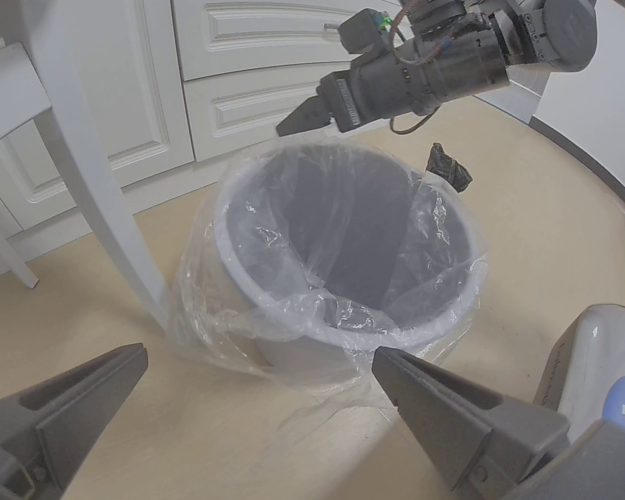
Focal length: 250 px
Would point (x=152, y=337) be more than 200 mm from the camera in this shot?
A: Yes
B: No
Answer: A
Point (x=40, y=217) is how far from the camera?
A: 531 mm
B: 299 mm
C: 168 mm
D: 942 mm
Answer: B
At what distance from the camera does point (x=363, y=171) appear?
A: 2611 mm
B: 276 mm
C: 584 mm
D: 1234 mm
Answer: B
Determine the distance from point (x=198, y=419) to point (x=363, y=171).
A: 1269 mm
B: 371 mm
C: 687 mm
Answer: B
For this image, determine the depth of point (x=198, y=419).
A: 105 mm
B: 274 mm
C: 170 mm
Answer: B
